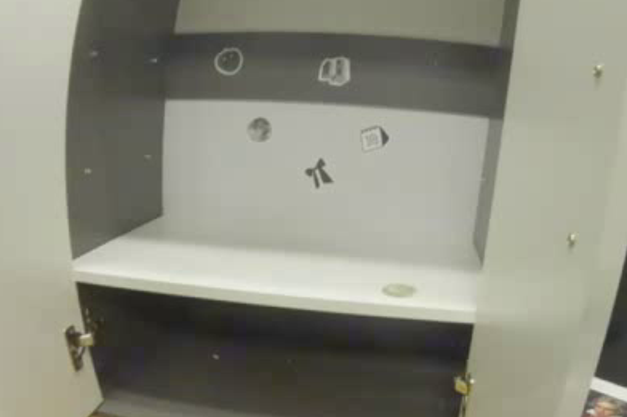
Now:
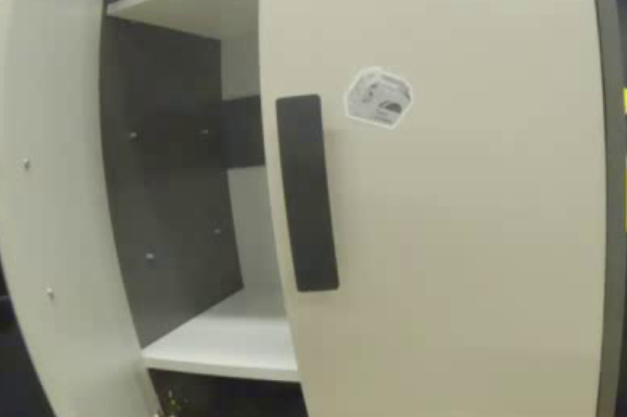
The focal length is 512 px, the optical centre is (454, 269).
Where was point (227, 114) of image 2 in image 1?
[179, 47]
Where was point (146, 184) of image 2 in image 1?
[98, 105]
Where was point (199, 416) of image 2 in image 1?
[110, 342]
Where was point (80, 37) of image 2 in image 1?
out of view
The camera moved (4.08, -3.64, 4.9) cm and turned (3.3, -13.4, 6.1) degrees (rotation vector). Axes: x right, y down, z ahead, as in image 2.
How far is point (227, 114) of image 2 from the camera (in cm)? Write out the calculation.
Same point in image 1: (179, 47)
Lens distortion: too large to triangulate
Estimated depth ≈ 62.1 cm
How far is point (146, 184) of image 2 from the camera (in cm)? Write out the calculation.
Same point in image 1: (98, 105)
Lens distortion: too large to triangulate
Estimated depth ≈ 49.8 cm
